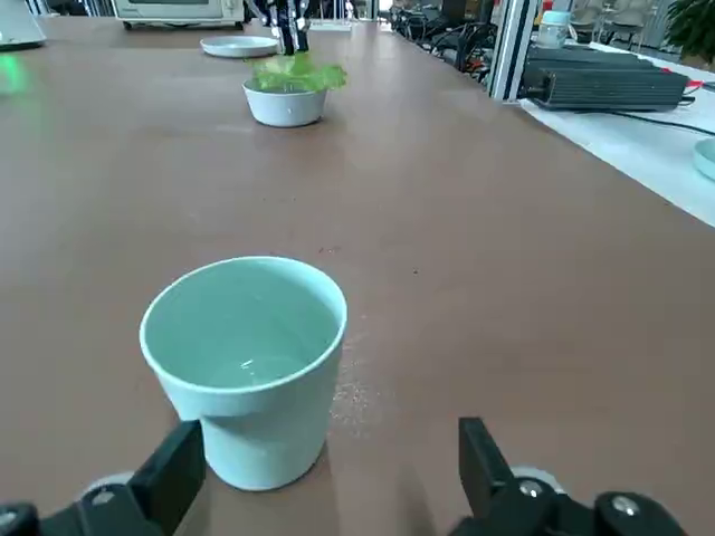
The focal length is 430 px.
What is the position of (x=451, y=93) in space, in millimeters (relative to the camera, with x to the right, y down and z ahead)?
(170, -324, 789)

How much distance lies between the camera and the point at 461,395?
0.784 ft

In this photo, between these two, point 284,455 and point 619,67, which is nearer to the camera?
point 284,455

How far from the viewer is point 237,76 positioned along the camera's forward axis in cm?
83.0

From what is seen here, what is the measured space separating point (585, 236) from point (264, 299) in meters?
0.312

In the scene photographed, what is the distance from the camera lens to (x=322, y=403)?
168 mm

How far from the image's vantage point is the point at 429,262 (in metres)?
0.344

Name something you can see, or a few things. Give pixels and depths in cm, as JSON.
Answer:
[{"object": "green cup", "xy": [240, 346], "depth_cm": 21.8}, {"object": "smaller grey dish", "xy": [285, 111], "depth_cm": 57.5}]

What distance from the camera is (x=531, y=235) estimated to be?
386 mm

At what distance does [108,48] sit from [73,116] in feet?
1.849

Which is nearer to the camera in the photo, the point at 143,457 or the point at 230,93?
the point at 143,457

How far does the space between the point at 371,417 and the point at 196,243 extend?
214 millimetres

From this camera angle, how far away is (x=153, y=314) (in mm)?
166

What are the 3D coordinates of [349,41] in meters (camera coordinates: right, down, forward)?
(-0.028, -0.646, 1.218)

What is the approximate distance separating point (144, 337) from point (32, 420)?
0.119 m

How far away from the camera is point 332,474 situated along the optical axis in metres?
0.200

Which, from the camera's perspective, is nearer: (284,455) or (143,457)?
(284,455)

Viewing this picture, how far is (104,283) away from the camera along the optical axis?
0.308m
